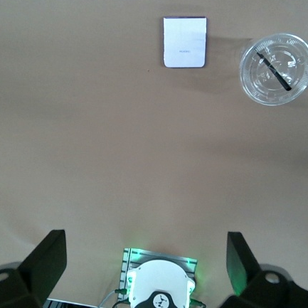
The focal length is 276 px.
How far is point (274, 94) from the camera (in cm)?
38.7
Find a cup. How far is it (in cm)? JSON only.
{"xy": [277, 68], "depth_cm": 37.5}
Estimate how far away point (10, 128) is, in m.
0.596
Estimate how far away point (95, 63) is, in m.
0.527
